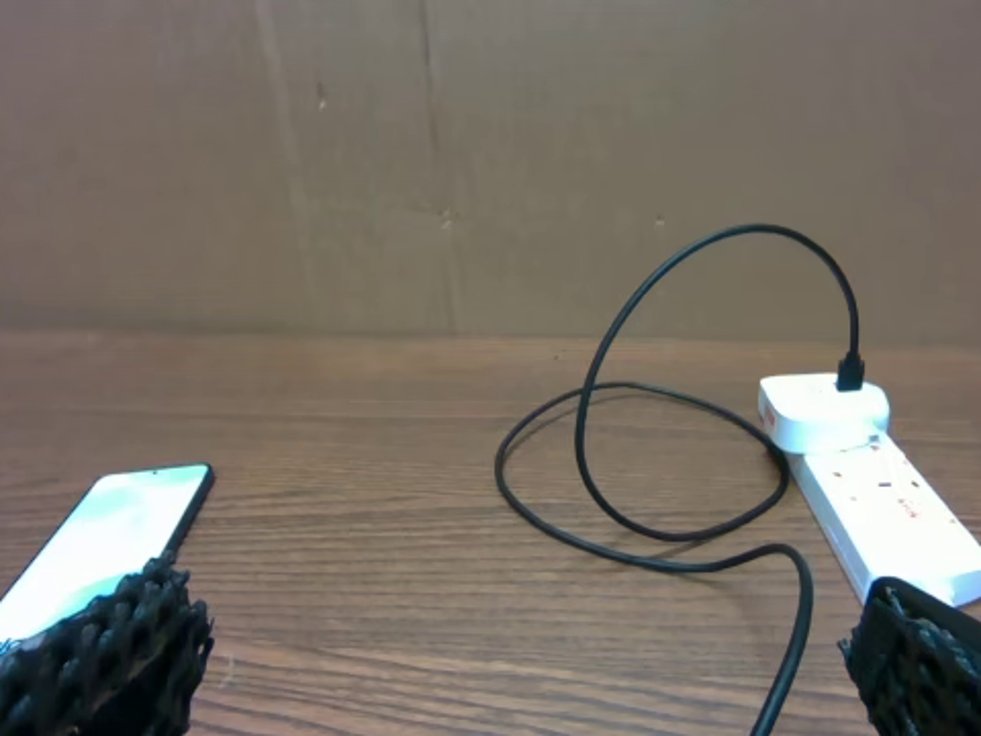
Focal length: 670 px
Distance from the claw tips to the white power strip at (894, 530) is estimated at 305 millimetres.
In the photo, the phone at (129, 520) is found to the left of the gripper.
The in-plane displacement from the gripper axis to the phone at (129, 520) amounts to 247 millimetres left and 177 millimetres down.
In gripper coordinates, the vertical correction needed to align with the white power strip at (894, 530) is 145 millimetres down.
